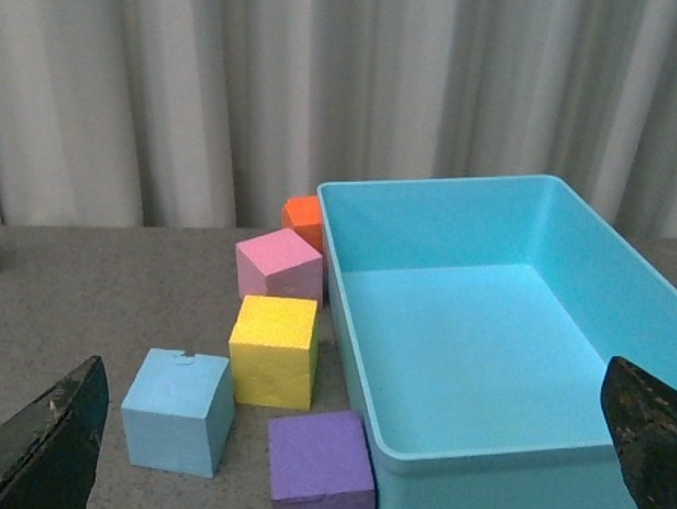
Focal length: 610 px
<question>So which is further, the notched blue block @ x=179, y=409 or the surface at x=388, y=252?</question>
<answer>the surface at x=388, y=252</answer>
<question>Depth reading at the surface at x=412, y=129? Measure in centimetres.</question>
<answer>69 cm</answer>
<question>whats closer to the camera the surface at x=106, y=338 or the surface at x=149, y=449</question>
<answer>the surface at x=149, y=449</answer>
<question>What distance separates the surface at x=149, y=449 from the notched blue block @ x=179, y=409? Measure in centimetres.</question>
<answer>4 cm</answer>
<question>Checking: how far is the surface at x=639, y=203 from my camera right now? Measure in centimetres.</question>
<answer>76 cm</answer>
